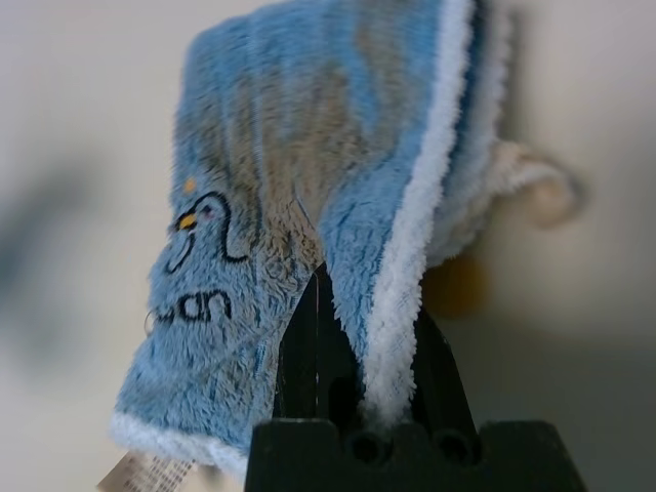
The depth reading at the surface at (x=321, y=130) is 5.5 in.
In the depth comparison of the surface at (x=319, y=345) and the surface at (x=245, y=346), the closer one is the surface at (x=319, y=345).
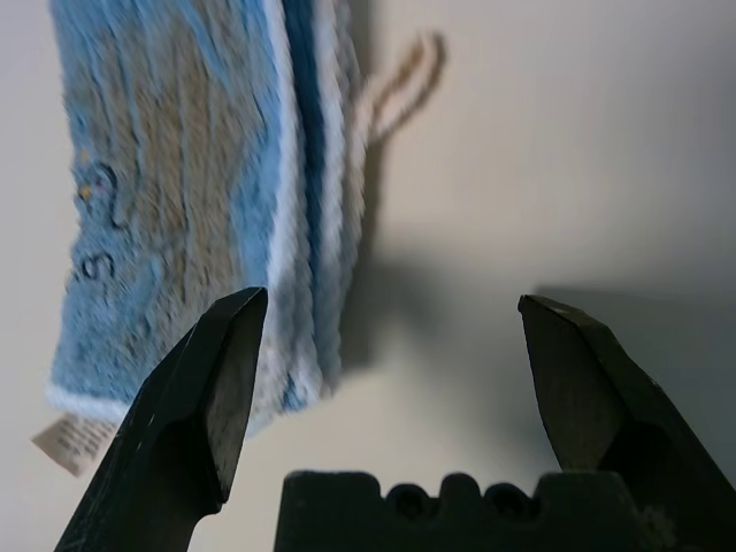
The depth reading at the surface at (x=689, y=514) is 2.7 in.
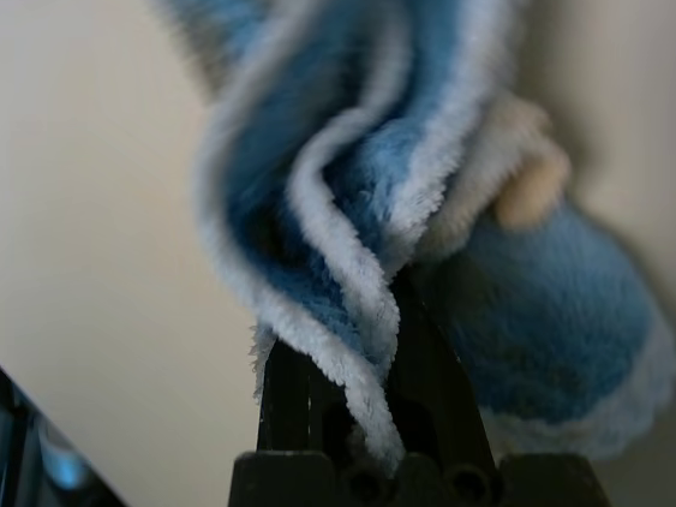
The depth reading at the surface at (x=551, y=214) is 4.8 in.
